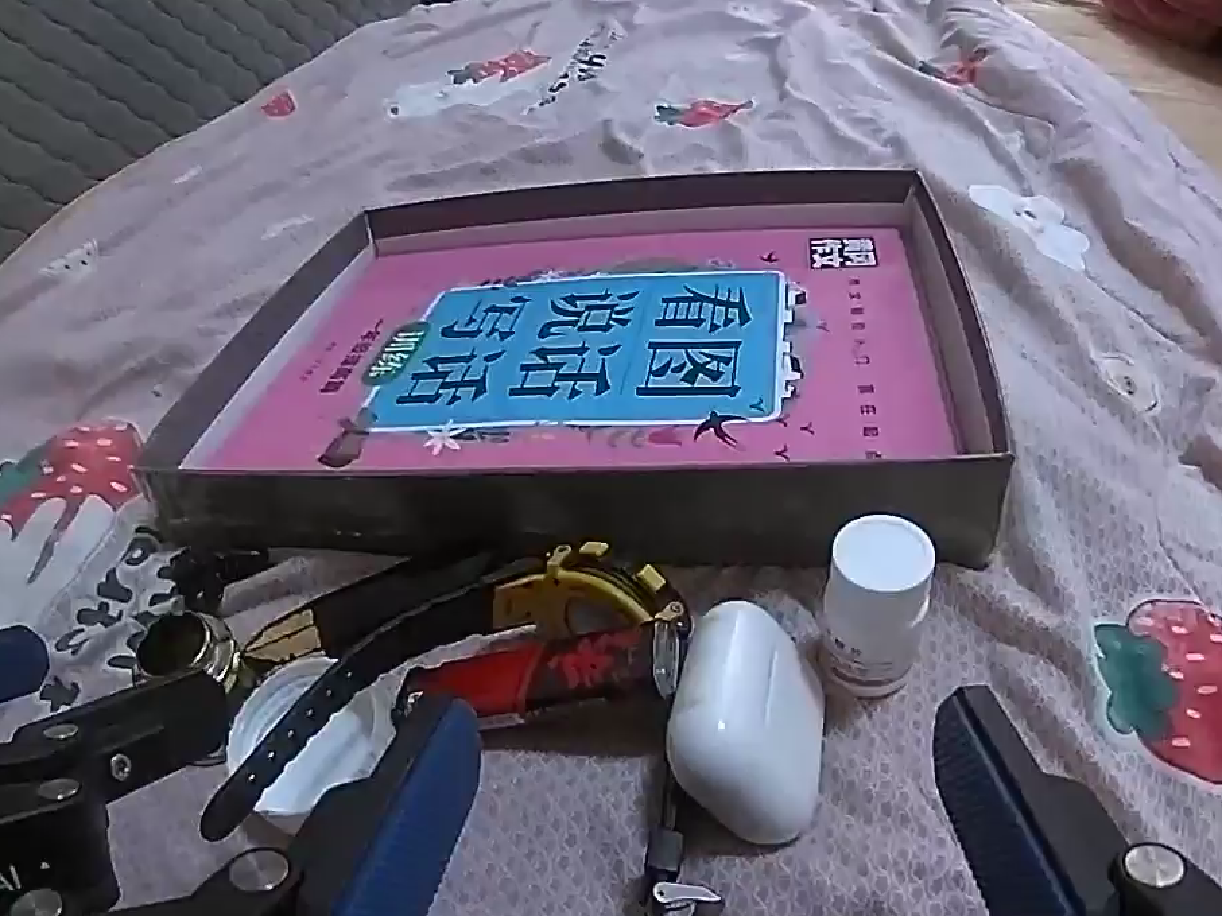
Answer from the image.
Q1. Which should a helper touch first if told to work through the objects from right to left in this photo, the metal clasp or the bottle at <880, 608>?
A1. the bottle

Q2. To pass between the metal clasp and the bottle at <880, 608> without going around either, which side of the metal clasp should the fingers skim past, right or left?
A2. right

Q3. Starting a slow downward pan at the top of the picture, which would a viewer see before the other: the bottle at <880, 608> or the metal clasp?
A3. the bottle

Q4. Which is safer from a crop that removes the bottom part of the photo, the metal clasp or the bottle at <880, 608>?
A4. the bottle

